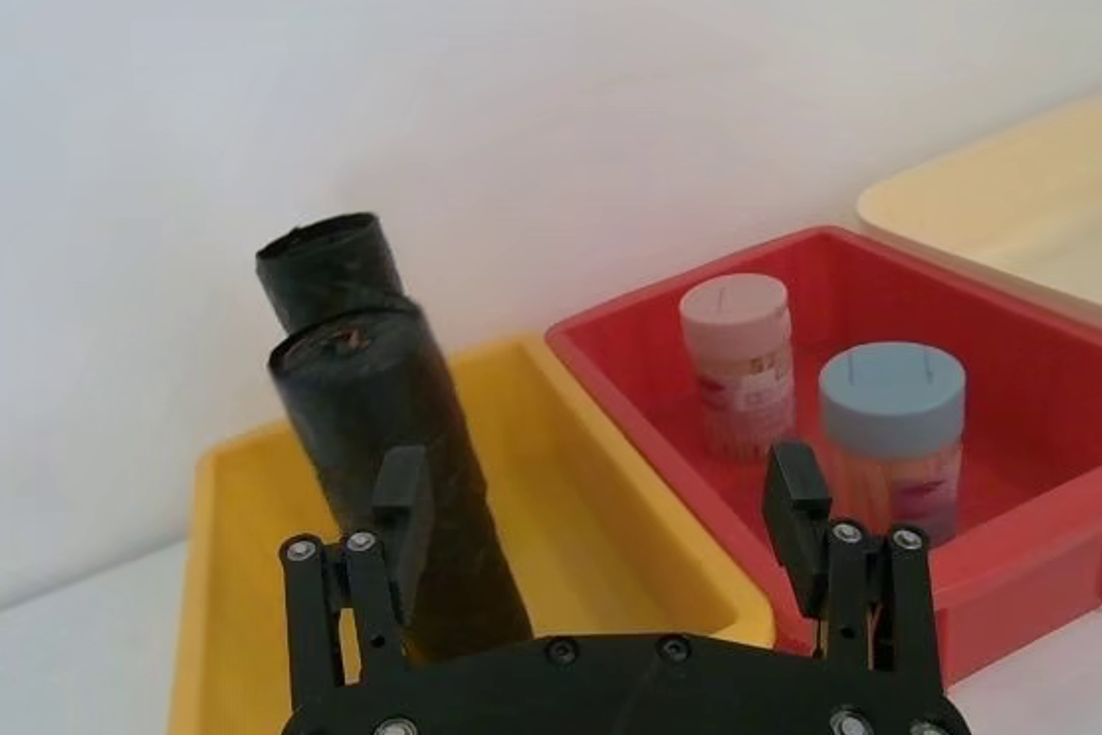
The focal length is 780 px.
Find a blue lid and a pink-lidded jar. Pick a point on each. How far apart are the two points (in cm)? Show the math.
Blue lid: pixel (894, 397), depth ≈ 28.9 cm
Pink-lidded jar: pixel (736, 317), depth ≈ 37.2 cm
Offset across the image ≈ 5.7 cm
Depth offset = 37.2 − 28.9 = 8.3 cm
Straight-line distance = √(offset across the image² + depth offset²) = √(5.7² + 8.3²) = 10.1 cm
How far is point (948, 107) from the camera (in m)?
0.531
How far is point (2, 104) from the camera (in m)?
0.318
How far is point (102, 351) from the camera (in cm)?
37.3
